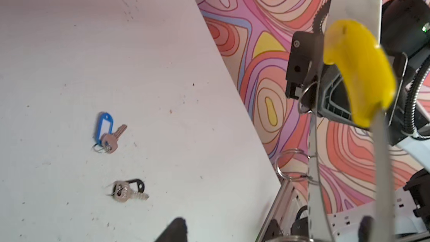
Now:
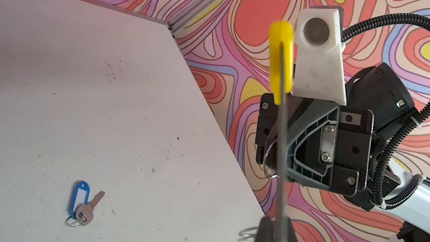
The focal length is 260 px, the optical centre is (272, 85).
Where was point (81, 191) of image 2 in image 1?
[105, 121]
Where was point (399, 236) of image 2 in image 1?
[405, 188]
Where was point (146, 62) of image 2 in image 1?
[162, 6]
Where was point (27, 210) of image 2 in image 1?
[57, 132]
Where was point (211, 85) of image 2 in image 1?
[224, 37]
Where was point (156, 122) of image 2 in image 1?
[172, 66]
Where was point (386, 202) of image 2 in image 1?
moved
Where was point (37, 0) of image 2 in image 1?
out of view
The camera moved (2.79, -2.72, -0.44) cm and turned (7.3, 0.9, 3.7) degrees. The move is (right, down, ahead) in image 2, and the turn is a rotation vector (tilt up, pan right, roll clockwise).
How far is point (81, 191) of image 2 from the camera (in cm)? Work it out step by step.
In image 1: (105, 121)
Lens distortion: small, but non-square pixels can throw off triangulation
Depth ≈ 37.3 cm
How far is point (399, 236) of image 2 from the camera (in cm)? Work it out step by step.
In image 1: (405, 188)
Lens distortion: small, but non-square pixels can throw off triangulation
Depth ≈ 46.2 cm
